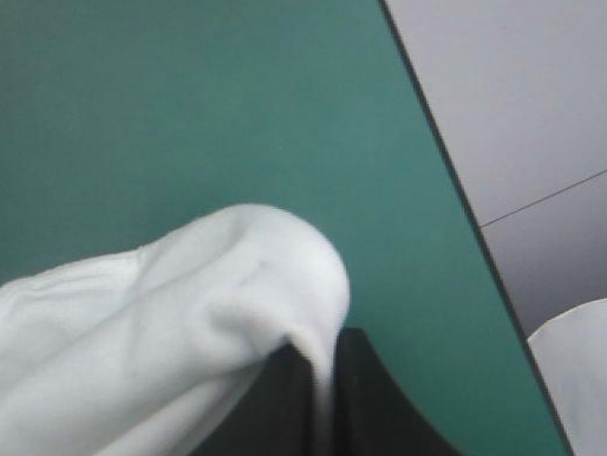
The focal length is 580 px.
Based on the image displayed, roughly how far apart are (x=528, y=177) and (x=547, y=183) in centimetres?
1.0

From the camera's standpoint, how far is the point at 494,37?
11.48 inches

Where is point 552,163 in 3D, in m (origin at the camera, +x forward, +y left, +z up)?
(0.290, -0.124, 0.032)

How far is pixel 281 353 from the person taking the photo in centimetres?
10.5

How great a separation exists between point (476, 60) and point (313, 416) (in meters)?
0.235

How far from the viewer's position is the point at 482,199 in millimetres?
286

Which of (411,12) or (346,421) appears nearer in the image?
(346,421)

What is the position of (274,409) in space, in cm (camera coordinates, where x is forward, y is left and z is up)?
(8.6, 0.4, -2.6)

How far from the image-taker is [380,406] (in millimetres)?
87

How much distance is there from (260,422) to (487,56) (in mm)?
256

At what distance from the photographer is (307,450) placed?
0.094 metres

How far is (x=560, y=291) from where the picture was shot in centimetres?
28.6

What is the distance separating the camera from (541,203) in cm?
28.8

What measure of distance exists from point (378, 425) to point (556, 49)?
27.0 cm

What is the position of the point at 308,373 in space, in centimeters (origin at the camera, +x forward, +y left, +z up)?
(10.0, -0.1, -2.5)

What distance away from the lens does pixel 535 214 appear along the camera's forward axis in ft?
0.943

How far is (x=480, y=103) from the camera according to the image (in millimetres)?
289

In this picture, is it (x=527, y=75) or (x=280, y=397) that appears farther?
(x=527, y=75)

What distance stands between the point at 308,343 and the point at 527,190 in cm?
21.4
